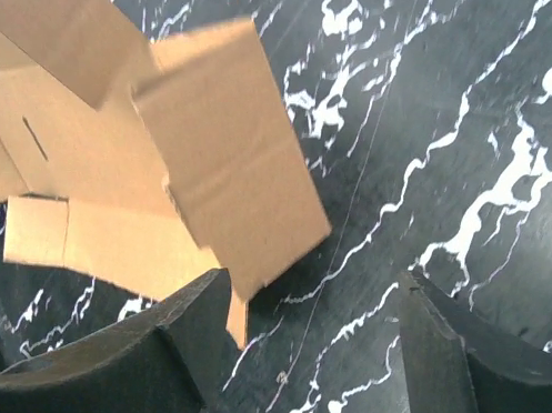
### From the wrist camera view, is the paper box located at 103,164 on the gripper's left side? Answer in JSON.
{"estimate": true}

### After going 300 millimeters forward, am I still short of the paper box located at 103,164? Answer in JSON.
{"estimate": false}

